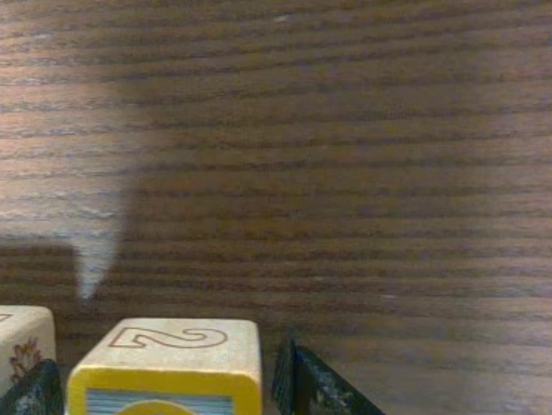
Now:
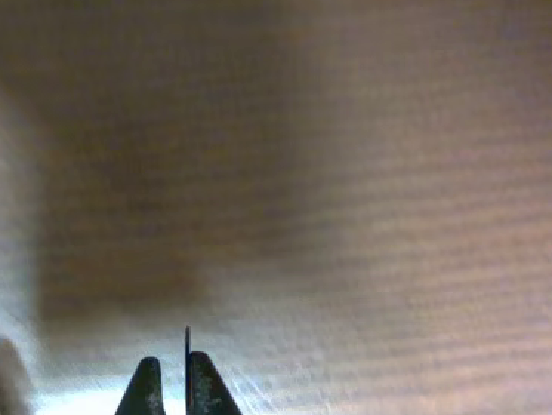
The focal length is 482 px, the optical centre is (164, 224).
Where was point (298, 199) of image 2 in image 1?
out of view
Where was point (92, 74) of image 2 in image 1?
out of view
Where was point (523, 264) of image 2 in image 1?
out of view
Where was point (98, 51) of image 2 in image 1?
out of view
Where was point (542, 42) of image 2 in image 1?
out of view
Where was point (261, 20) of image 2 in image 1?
out of view
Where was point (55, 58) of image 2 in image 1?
out of view
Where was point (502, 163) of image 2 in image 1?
out of view
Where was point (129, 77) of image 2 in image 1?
out of view
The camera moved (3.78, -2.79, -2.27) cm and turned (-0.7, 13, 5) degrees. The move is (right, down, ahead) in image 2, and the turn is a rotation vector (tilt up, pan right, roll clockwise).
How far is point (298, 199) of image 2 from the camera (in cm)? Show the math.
Match in image 1: out of view, so can't triangulate
Estimated depth ≈ 12.5 cm
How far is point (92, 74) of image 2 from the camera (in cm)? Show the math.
Match in image 1: out of view, so can't triangulate
Estimated depth ≈ 11.9 cm
